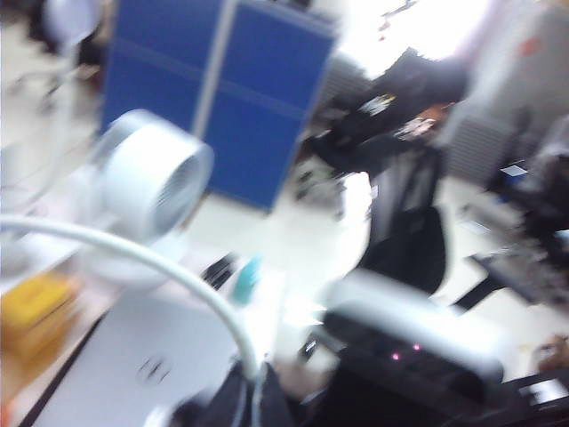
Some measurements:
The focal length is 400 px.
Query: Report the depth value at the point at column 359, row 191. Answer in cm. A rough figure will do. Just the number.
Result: 308
